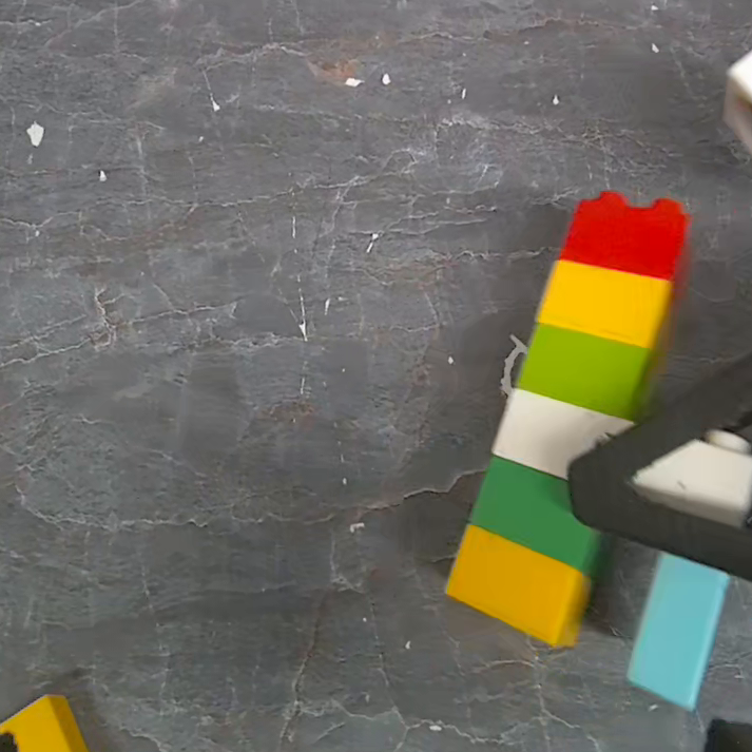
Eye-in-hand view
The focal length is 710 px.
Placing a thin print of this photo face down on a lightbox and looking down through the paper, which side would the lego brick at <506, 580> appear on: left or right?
left

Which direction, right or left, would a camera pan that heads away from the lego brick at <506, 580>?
left

